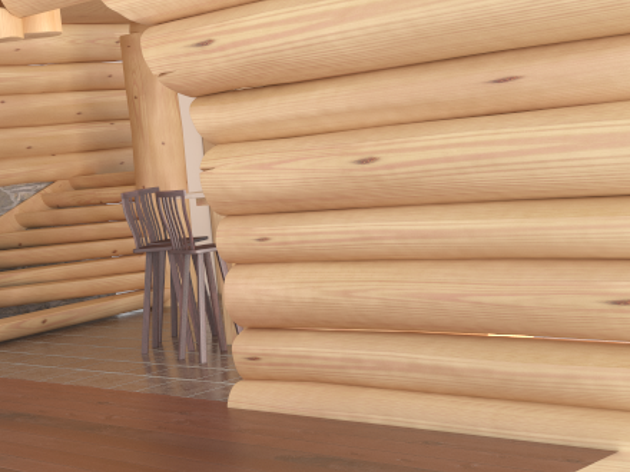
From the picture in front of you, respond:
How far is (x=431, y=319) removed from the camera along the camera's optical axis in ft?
22.7

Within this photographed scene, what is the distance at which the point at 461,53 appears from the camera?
22.0 ft

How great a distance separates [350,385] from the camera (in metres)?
7.46

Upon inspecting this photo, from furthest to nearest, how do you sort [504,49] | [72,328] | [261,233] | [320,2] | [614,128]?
1. [72,328]
2. [261,233]
3. [320,2]
4. [504,49]
5. [614,128]

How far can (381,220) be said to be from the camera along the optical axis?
710 centimetres

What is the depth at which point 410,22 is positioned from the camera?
6.71 meters

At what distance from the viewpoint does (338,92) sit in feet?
23.9

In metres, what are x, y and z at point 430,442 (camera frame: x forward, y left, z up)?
(6.66, -0.58, -1.05)

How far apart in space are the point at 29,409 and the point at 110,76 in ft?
22.5

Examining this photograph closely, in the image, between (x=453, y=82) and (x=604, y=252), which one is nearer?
(x=604, y=252)

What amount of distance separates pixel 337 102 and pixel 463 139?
937 millimetres

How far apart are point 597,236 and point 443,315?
1.01 metres

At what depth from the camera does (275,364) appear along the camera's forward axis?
775 centimetres

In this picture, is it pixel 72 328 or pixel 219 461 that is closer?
pixel 219 461

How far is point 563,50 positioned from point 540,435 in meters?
1.90

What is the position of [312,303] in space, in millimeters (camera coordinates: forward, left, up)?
(7443, 17, -392)

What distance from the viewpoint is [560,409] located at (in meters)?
6.52

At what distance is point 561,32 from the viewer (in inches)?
247

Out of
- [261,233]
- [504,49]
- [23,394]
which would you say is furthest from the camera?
[23,394]

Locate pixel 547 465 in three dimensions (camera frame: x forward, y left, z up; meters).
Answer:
(6.05, -1.05, -1.05)

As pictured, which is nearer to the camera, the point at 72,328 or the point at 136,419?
the point at 136,419

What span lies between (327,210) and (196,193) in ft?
9.73

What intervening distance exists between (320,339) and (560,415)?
5.25ft
